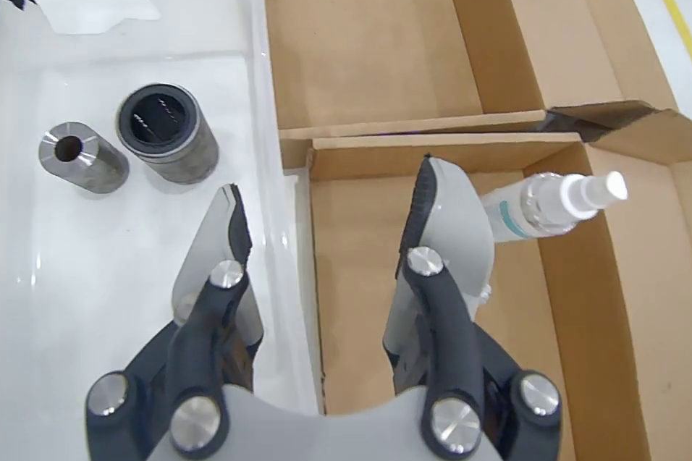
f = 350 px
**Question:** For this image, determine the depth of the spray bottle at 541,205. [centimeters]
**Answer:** 20.3

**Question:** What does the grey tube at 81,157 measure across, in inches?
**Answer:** 1.4

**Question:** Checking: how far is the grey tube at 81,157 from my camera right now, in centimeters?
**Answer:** 21.9

